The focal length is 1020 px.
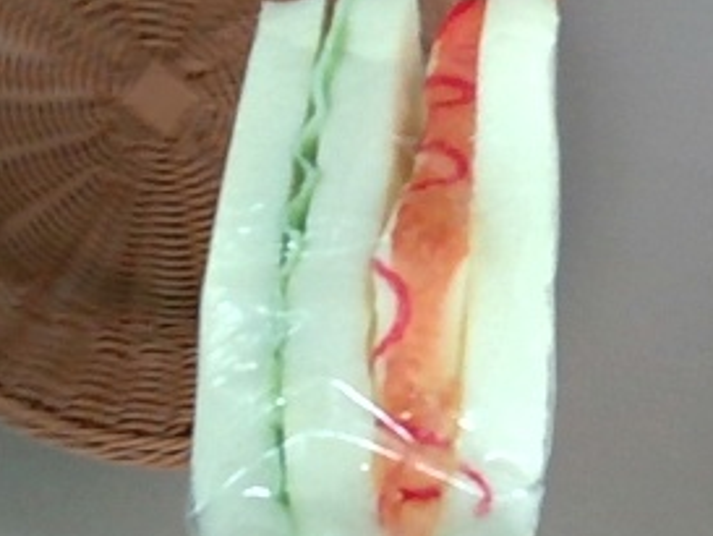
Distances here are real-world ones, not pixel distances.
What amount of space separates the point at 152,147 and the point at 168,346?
0.294 feet

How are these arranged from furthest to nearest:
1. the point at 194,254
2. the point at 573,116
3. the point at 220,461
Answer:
the point at 194,254 > the point at 573,116 > the point at 220,461

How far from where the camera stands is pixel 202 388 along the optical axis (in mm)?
140

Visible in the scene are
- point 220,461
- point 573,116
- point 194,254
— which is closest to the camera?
point 220,461

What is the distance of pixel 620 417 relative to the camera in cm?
44.8

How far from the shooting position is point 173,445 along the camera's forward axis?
43.7cm

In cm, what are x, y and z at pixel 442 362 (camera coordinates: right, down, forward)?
(1.1, 1.2, 13.1)

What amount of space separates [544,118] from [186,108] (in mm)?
302

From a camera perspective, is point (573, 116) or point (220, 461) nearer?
point (220, 461)

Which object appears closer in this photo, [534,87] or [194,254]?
[534,87]

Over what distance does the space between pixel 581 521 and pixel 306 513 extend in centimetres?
37.1

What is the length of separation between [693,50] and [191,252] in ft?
0.751

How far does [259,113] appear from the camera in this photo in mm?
158

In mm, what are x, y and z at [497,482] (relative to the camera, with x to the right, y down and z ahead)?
(18, 27, 127)

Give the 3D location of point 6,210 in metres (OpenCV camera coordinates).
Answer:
(-0.151, -0.026, 0.466)

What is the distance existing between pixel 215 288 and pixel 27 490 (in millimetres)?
423

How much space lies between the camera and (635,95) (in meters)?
0.402

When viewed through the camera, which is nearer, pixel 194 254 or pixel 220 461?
pixel 220 461

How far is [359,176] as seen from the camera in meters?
0.145

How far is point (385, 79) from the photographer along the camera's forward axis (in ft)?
0.505

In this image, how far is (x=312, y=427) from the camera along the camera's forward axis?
0.427ft

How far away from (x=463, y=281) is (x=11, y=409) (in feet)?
1.156

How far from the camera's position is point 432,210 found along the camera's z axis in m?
0.139
